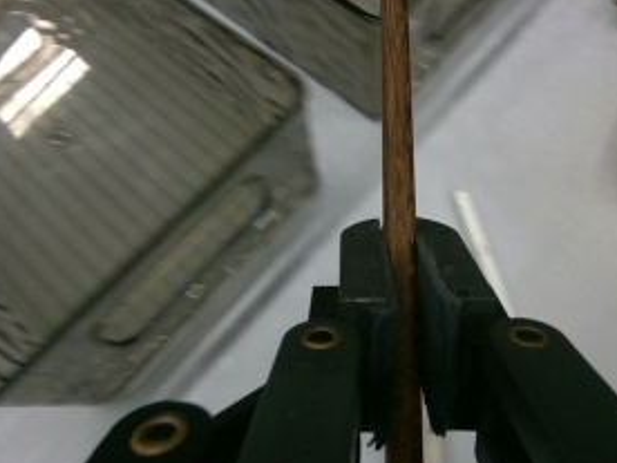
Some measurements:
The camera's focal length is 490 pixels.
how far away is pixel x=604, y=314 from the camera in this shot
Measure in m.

Looks like 0.211 m.

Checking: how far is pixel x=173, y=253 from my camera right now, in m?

Maybe 0.177 m.

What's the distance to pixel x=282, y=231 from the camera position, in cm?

That's 24.5 cm.

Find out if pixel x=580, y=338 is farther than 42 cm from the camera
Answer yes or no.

no

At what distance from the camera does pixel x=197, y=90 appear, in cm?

That's 27.5 cm.

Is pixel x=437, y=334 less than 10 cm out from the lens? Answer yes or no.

yes

